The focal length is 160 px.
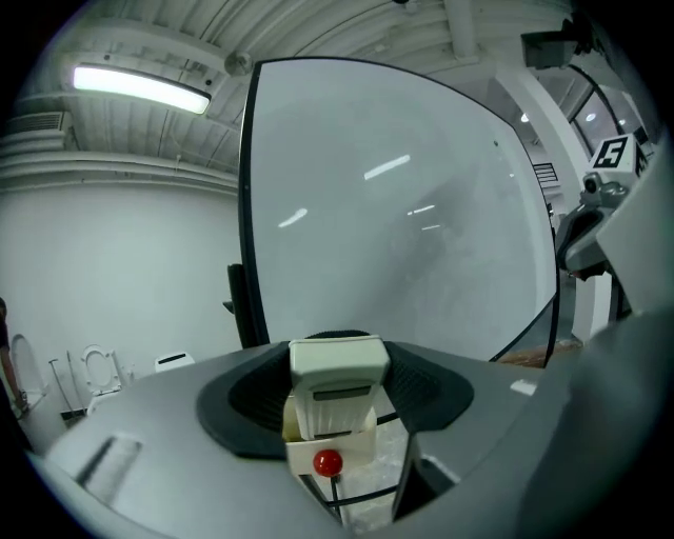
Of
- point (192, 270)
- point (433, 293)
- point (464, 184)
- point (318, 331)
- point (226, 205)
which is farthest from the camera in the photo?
point (226, 205)

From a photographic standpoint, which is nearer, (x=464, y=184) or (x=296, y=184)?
(x=296, y=184)

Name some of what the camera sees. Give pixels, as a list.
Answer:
- beige tray (362, 447)
- white eraser (338, 384)

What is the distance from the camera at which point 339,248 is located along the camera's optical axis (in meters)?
0.229

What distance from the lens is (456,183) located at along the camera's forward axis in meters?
0.275

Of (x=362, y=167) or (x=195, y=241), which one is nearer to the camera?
(x=362, y=167)

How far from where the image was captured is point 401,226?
246 mm

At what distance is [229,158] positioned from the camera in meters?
1.699

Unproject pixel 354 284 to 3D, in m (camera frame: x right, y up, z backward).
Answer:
(0.024, -0.024, -0.231)

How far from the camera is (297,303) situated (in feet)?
0.714

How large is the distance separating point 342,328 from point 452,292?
0.700 ft

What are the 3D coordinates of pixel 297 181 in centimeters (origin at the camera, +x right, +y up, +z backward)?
(-6.2, 13.4, -22.3)

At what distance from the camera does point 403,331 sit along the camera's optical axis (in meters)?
0.240

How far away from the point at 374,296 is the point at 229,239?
100.24 inches

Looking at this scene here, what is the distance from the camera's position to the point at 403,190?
25.1 centimetres

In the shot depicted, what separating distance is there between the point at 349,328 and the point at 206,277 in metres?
2.328

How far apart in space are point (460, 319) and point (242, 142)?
517mm

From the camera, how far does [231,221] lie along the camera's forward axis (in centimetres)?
212.7
